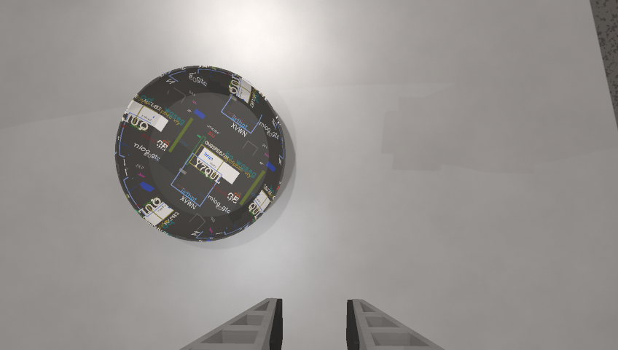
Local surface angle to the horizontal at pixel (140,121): 49 degrees
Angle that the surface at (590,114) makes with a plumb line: 90 degrees
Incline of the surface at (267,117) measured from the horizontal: 50 degrees
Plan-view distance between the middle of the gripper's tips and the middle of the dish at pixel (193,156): 11.5 cm
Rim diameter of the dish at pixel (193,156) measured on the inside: 13.3 cm
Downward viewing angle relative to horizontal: 85 degrees
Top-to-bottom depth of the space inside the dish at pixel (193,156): 1.9 cm
